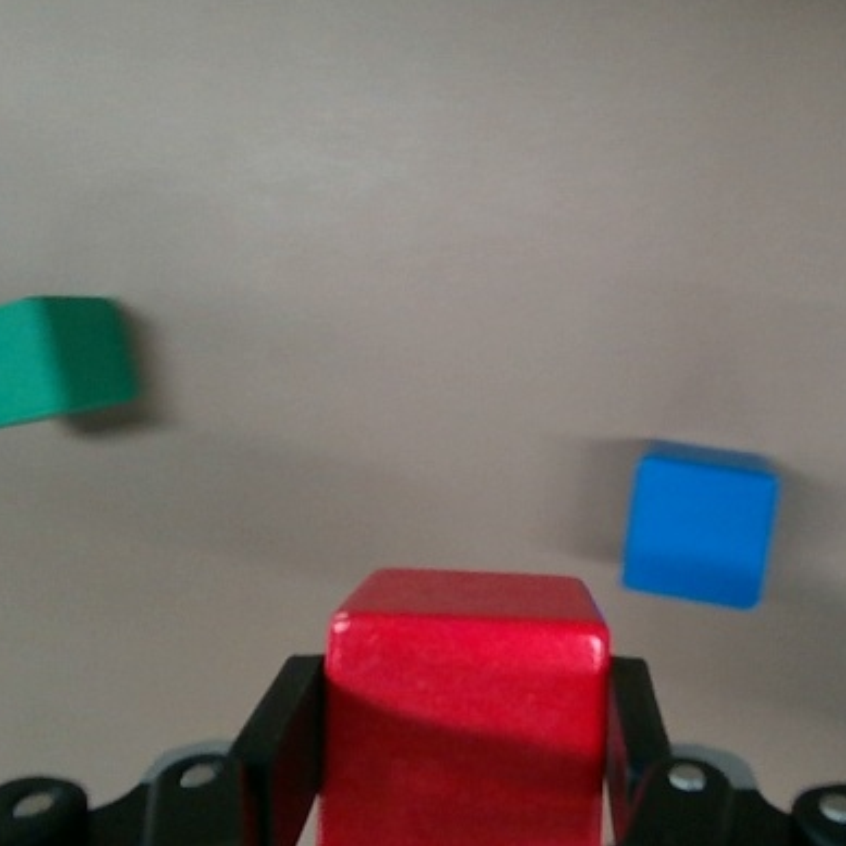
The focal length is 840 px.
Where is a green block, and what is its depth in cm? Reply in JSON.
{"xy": [35, 357], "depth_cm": 34.2}
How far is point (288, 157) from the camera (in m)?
0.36
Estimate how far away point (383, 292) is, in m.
0.36
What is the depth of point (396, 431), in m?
0.37
